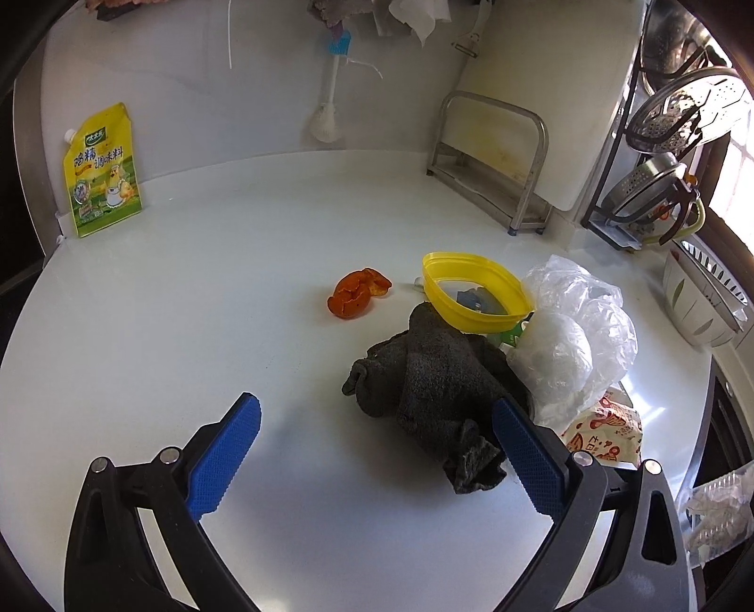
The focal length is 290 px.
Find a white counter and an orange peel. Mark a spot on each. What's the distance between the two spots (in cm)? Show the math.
White counter: pixel (189, 306), depth: about 19.2 cm
Orange peel: pixel (356, 299), depth: about 19.3 cm
Difference in the image plane: about 13.4 cm
Depth difference = 19.3 - 19.2 = 0.1 cm
Straight-line distance = sqrt(difference in the image plane^2 + depth difference^2) = sqrt(13.4^2 + 0.1^2) = 13.4 cm
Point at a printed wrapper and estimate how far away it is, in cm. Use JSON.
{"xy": [608, 429], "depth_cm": 12.6}
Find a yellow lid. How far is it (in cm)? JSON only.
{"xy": [476, 292], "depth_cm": 19.2}
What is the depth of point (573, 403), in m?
0.117
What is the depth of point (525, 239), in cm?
34.9
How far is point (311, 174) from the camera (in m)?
0.399
